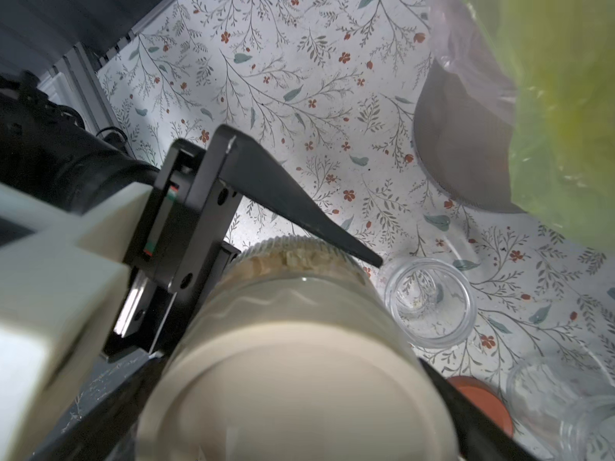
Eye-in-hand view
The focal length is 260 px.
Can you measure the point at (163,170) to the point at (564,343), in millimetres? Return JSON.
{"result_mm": 455}
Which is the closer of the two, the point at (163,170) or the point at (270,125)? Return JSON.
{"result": "point at (163,170)"}
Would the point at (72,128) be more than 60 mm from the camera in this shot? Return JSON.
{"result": true}
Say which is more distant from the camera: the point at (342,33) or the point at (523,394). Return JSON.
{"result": "point at (342,33)"}
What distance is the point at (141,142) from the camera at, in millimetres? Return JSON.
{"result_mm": 445}
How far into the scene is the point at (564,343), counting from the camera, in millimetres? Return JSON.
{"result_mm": 334}
